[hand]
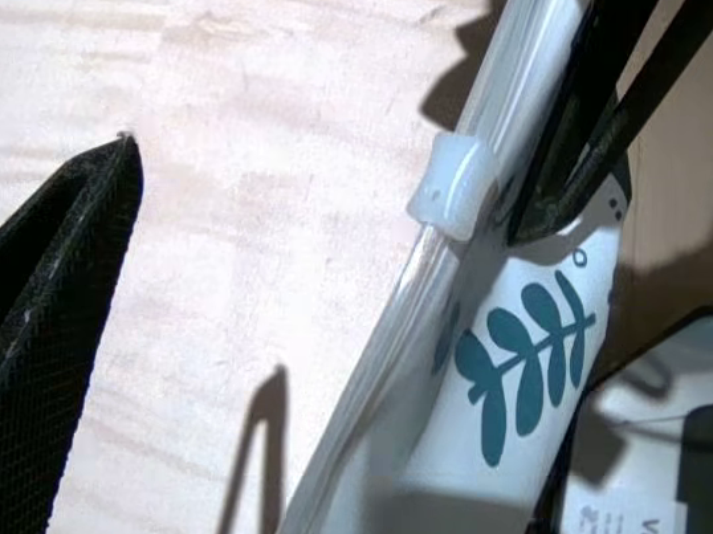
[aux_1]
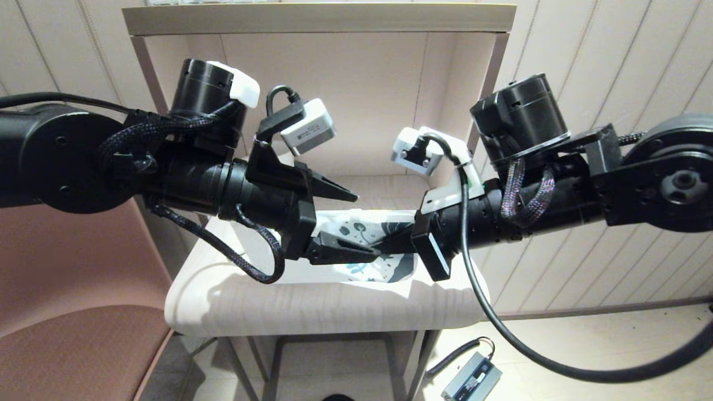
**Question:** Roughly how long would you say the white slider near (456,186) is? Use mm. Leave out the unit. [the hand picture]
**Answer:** 13

